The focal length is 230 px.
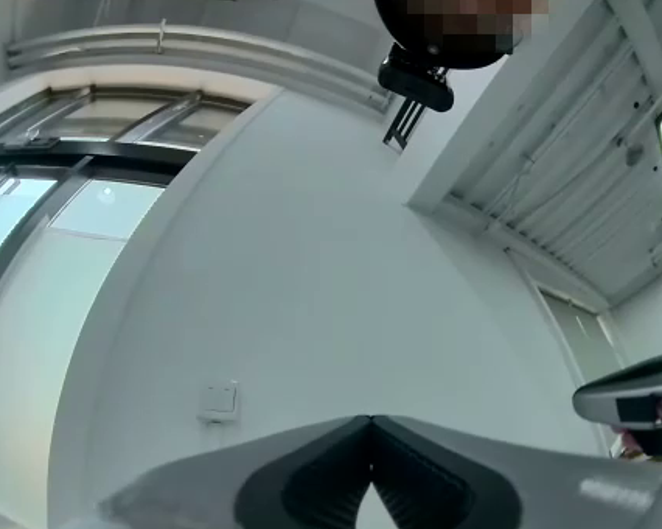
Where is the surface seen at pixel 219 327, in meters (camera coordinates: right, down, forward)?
(-0.289, 0.155, 0.571)

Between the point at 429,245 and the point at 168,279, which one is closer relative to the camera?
the point at 168,279

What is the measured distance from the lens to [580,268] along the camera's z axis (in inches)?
82.94

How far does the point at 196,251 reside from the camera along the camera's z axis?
70.2cm

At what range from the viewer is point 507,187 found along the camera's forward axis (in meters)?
1.49

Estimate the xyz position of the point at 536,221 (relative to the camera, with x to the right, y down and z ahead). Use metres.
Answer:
(1.868, -0.463, 1.690)

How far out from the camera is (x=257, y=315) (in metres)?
0.63

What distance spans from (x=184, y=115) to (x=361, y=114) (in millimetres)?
2159

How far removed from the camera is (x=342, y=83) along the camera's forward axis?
2.75m

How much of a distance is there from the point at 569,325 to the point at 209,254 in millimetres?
3187

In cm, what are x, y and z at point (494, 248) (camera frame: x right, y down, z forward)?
(128.8, -16.4, 160.2)

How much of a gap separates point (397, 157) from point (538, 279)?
74.43 inches

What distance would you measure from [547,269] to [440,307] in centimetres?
204.4

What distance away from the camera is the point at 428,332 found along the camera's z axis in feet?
2.54

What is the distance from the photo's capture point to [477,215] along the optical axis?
60.76 inches

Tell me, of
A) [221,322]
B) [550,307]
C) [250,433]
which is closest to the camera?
[250,433]

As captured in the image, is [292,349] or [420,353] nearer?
[292,349]

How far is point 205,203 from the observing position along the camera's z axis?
33.82 inches

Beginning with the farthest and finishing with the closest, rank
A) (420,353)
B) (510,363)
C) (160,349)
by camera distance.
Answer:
(510,363), (420,353), (160,349)

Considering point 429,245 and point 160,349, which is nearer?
point 160,349

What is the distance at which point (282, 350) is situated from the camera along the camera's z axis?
58.0 cm

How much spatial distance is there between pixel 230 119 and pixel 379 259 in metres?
2.77

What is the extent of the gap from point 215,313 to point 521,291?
1.79m
